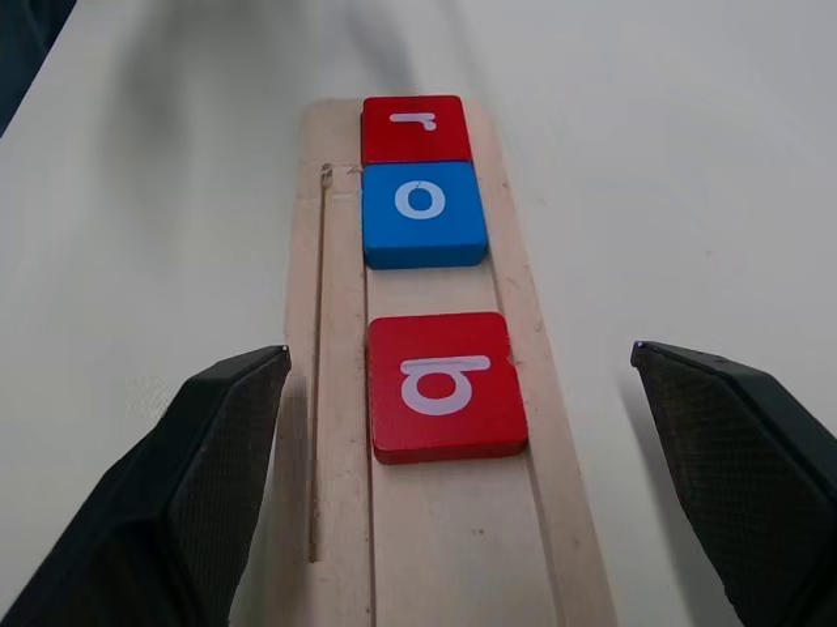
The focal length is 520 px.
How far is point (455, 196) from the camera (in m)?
0.141
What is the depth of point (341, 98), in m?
0.179
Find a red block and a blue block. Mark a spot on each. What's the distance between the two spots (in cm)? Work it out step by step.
Red block: pixel (445, 384), depth ≈ 11.1 cm
Blue block: pixel (421, 213), depth ≈ 13.7 cm
Gap across the image ≈ 4.2 cm
Depth gap = 13.7 - 11.1 = 2.6 cm
Straight-line distance = sqrt(gap across the image^2 + depth gap^2) = sqrt(4.2^2 + 2.6^2) = 4.9 cm
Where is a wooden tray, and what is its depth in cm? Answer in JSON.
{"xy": [432, 524], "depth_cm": 10.2}
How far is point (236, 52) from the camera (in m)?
0.194
